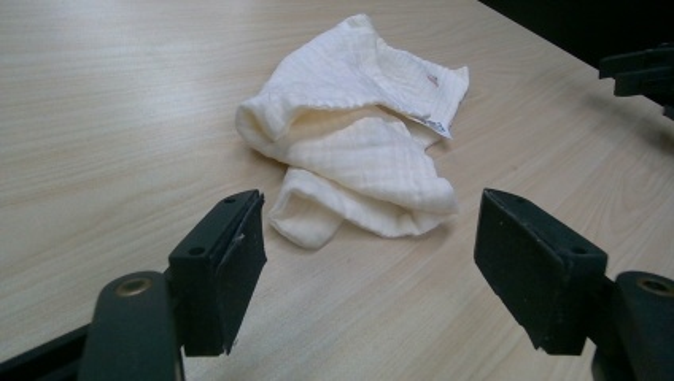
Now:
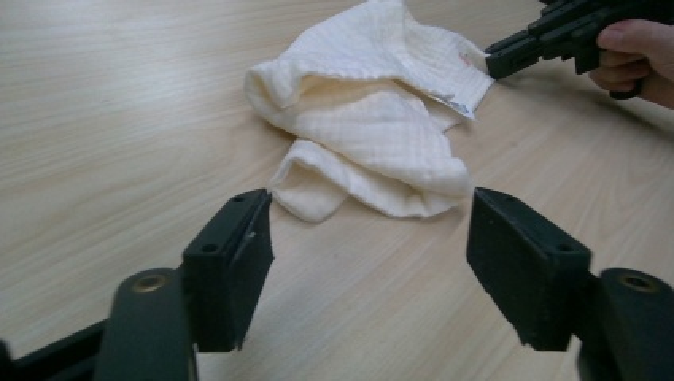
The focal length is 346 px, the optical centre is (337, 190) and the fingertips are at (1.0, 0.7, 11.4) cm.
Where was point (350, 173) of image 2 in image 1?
[344, 199]
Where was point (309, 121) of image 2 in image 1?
[301, 151]
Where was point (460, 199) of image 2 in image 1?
[448, 215]
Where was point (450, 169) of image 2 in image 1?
[438, 188]
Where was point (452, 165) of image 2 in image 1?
[439, 185]
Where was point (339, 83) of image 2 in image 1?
[327, 113]
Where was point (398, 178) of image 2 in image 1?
[389, 200]
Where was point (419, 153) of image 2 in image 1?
[407, 175]
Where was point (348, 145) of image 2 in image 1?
[341, 172]
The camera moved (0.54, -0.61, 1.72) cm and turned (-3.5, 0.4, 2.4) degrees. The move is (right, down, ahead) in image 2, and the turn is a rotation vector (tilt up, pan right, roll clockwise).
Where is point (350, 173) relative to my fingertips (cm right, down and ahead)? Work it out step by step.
Same point in image 1: (344, 199)
Lens distortion: small
Corrected for the turn = (344, 199) rotated by (3.5, -0.4, -2.4) degrees = (342, 178)
Parallax in x = 342 - 350 = -8 px, too small to triangulate
Depth: about 17.9 cm
Right of the camera = (x - centre x) * depth / focal length = (350 - 337) * 17.9 / 346 = 0.7 cm
Down from the camera = (y - centre y) * depth / focal length = (173 - 190) * 17.9 / 346 = -0.9 cm
Offset = (right, down, depth) - fingertips = (0.7, -0.9, 17.9) - (1.0, 0.7, 11.4) = (-0.3, -1.6, 6.5) cm
Between the fingers? no
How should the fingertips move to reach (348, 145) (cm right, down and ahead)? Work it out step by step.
Same point in image 1: (341, 172)
Lens distortion: too large to triangulate
Depth: about 17.2 cm
Right of the camera = (x - centre x) * depth / focal length = (348 - 337) * 17.2 / 346 = 0.5 cm
Down from the camera = (y - centre y) * depth / focal length = (145 - 190) * 17.2 / 346 = -2.2 cm
Offset = (right, down, depth) - fingertips = (0.5, -2.2, 17.2) - (1.0, 0.7, 11.4) = (-0.5, -2.9, 5.8) cm
Between the fingers? no
